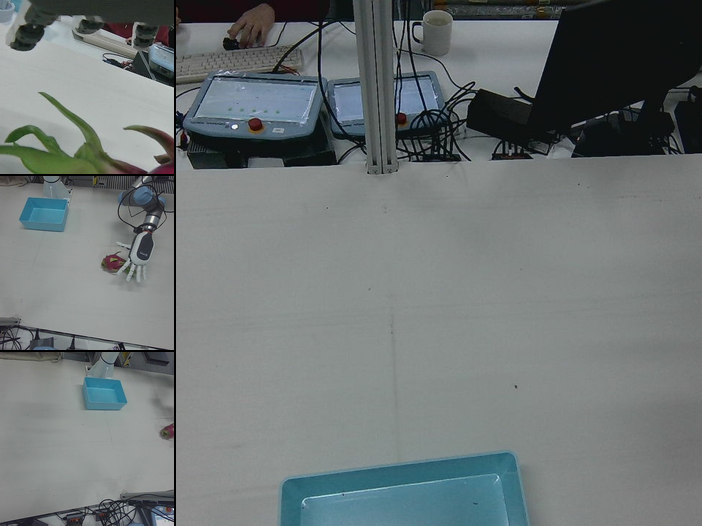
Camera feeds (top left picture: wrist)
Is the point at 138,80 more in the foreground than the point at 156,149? Nope.
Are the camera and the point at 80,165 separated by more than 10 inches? Nope.
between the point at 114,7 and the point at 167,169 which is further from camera point at 167,169
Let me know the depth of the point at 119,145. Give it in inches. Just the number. 13.9
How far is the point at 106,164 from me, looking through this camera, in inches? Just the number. 7.8
